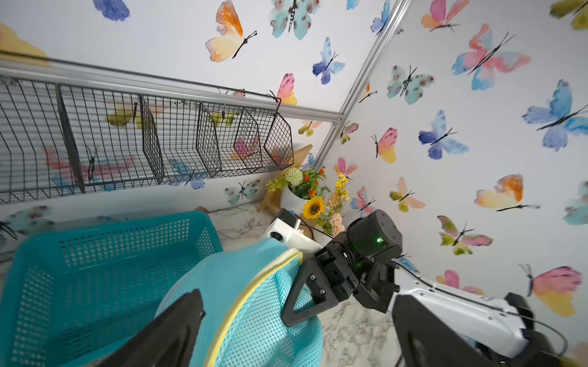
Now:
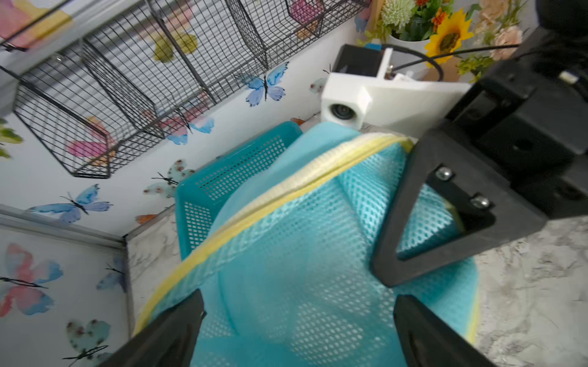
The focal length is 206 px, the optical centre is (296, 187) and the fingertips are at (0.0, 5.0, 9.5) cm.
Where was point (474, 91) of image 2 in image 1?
[324, 249]
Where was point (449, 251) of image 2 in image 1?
[310, 311]
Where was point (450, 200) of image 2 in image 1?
[311, 290]
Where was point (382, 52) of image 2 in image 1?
[296, 219]
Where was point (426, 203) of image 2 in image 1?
[304, 290]
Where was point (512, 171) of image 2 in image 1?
[331, 281]
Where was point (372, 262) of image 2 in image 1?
[281, 314]
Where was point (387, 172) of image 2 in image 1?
[292, 272]
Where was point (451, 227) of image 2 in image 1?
[311, 302]
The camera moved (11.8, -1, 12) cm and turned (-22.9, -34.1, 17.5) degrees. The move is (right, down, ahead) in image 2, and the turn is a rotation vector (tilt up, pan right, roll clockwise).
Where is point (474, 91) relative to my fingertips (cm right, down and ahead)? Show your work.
In image 1: (324, 249)
Lens distortion: small, but non-square pixels can throw off triangulation
Depth ≈ 10.1 cm
Right of the camera ≈ 8.7 cm
Down from the camera ≈ -4.4 cm
Offset = (right, down, depth) - fingertips = (8.7, -4.4, 10.1) - (0.0, 5.0, 9.5) = (8.7, -9.4, 0.6) cm
Would closing now pinch that exact spot? no
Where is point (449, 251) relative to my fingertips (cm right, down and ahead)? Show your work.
In image 1: (310, 311)
Lens distortion: small, but non-square pixels can throw off triangulation
Depth ≈ 10.2 cm
Right of the camera ≈ 7.5 cm
Down from the camera ≈ 3.0 cm
Offset = (right, down, depth) - fingertips = (7.5, 3.0, 10.2) - (0.0, 5.0, 9.5) = (7.5, -2.0, 0.7) cm
Would closing now pinch that exact spot? no
